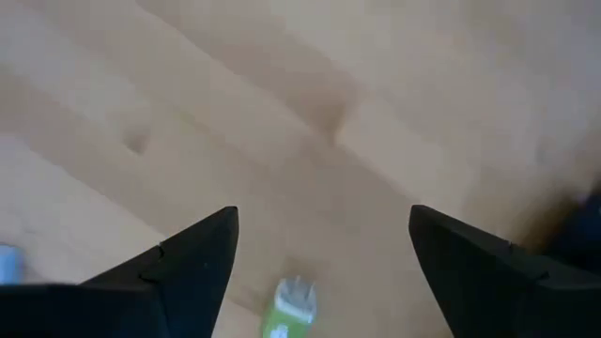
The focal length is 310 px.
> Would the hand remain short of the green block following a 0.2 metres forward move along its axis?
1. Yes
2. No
2.
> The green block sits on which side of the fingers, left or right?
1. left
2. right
1.
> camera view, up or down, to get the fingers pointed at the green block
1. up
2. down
2.
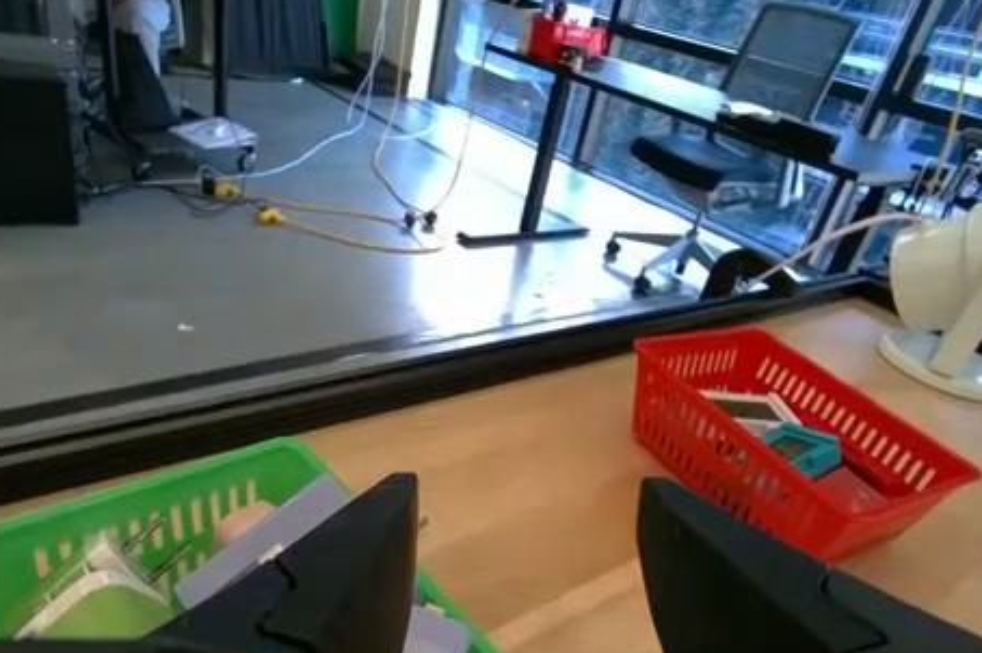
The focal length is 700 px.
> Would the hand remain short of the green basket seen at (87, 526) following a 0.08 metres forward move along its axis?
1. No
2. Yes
2.
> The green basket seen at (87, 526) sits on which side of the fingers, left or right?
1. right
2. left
2.
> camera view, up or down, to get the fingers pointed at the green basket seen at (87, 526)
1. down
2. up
1.
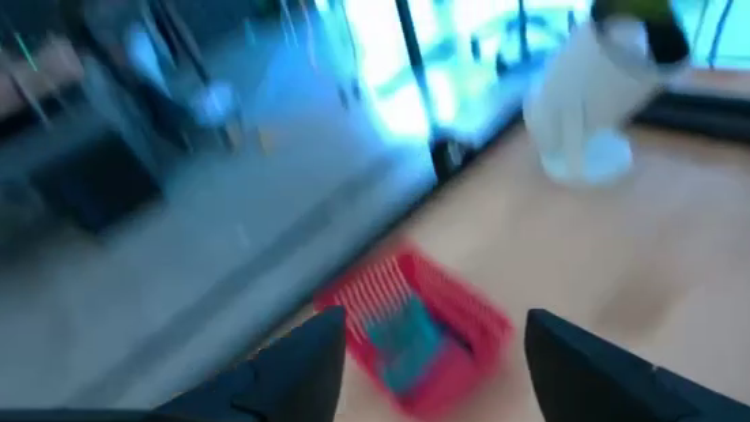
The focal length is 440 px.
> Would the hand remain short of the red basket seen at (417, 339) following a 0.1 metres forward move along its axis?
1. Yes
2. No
1.
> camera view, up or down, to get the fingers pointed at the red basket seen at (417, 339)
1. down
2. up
1.
